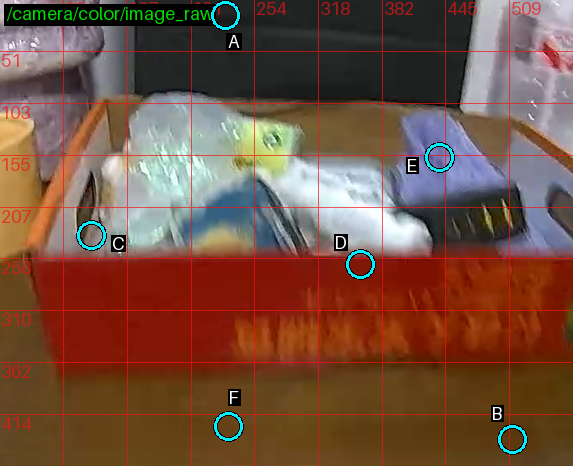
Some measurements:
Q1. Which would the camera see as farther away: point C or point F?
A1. Point C

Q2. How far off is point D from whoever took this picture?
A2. 26.7 cm

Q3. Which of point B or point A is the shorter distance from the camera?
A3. Point B

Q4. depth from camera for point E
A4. 38.1 cm

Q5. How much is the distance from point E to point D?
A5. 14.3 cm

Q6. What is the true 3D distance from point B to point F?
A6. 12.9 cm

